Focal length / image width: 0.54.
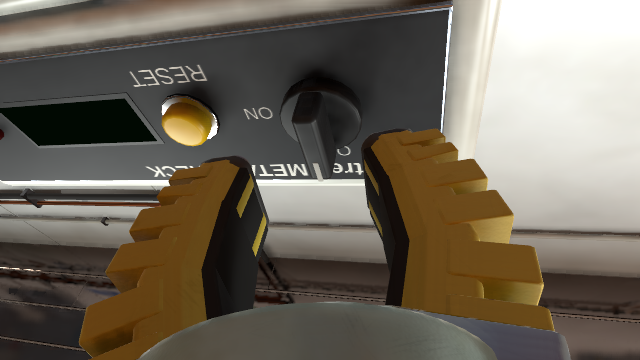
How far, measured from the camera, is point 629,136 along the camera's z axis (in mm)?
1023

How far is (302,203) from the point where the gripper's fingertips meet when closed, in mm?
1459

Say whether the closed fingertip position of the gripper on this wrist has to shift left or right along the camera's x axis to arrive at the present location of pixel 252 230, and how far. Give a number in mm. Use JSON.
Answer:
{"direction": "left", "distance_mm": 19}

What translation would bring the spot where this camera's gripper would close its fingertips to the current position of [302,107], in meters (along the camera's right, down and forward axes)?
(-0.005, -0.038, 0.036)

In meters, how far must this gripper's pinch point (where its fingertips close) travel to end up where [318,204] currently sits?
1.443

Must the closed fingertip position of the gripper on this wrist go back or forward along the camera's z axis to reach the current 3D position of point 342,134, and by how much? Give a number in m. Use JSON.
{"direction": "forward", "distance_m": 0.063}

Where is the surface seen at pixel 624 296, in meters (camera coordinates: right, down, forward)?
(1.338, 0.512, 1.554)

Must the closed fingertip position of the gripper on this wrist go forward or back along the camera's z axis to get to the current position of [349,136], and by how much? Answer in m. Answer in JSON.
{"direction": "forward", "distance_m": 0.063}

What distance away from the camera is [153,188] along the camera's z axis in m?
1.675

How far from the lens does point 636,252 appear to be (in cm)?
145.5

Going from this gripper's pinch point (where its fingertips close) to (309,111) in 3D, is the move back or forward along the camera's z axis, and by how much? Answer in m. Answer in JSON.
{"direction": "forward", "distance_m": 0.033}

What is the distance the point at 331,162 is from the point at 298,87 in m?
0.039

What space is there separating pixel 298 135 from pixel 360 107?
3.7 cm

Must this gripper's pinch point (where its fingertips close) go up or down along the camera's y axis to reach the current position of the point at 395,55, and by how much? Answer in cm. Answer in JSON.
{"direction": "up", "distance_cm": 6.1}

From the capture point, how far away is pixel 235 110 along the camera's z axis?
195mm

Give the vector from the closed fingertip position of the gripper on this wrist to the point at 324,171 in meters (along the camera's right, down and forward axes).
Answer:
(0.005, -0.011, 0.055)

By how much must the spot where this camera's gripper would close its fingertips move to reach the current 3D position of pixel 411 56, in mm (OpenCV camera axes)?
(42, -60, 35)

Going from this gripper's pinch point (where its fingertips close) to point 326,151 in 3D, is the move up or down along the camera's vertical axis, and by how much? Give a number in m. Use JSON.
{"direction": "up", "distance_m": 0.020}

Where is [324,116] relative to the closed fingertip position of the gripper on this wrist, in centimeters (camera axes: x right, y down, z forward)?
(0.5, -3.6, 4.4)
